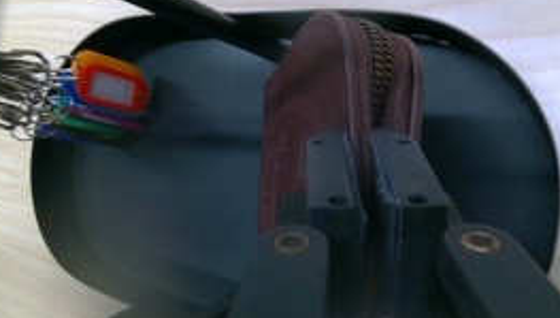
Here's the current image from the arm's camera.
Query: How far does the camera sit from the tags at <96, 94>? No need to be exact.
Result: Roughly 10in.
Query: Estimate the extra distance from the camera to pixel <101, 216> compared with pixel <194, 282>. No need to be exact.
Result: Roughly 2in.
Query: How far away does pixel <222, 156> sit from the point where this was shot? No need to be exact.
Result: Roughly 10in.
Query: depth of pixel <105, 101>
No need to be exact.
Result: Roughly 10in.
